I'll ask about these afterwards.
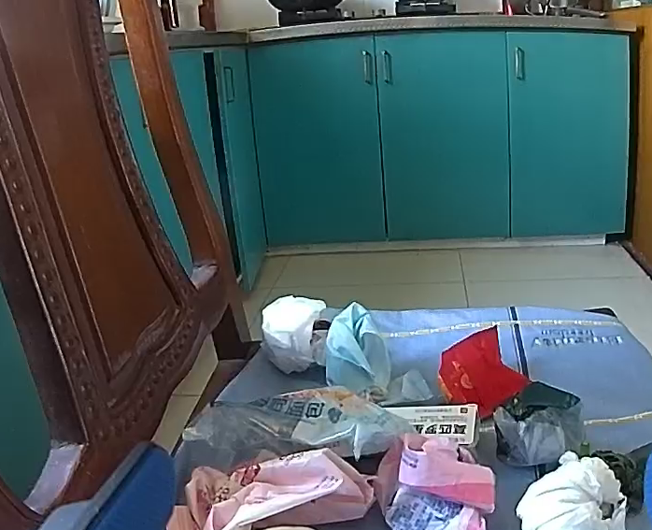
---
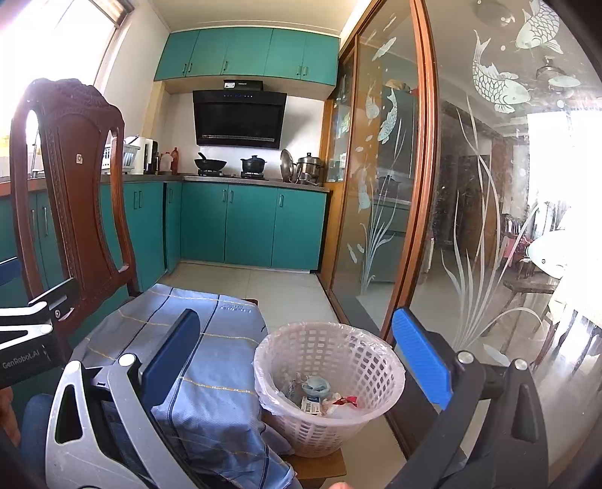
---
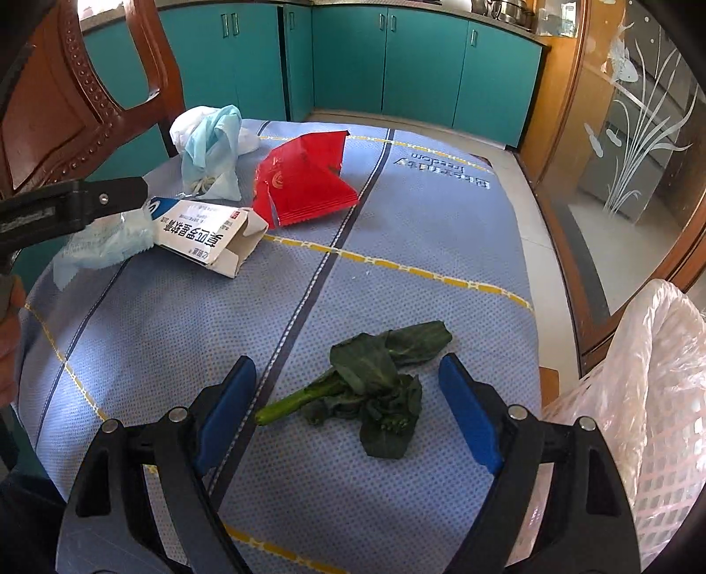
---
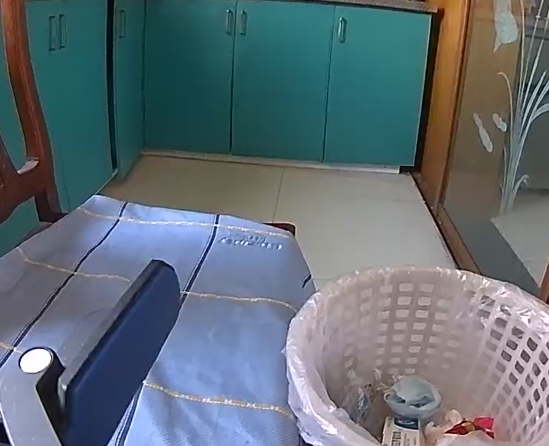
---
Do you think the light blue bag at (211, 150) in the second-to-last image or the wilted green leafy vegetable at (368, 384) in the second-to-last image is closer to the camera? wilted green leafy vegetable
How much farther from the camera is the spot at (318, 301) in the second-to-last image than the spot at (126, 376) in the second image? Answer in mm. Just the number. 88
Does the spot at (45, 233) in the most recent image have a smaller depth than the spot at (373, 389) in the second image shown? No
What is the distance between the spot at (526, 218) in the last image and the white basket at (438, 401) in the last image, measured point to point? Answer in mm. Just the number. 625
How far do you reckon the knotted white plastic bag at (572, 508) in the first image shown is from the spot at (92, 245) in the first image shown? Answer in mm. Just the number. 334
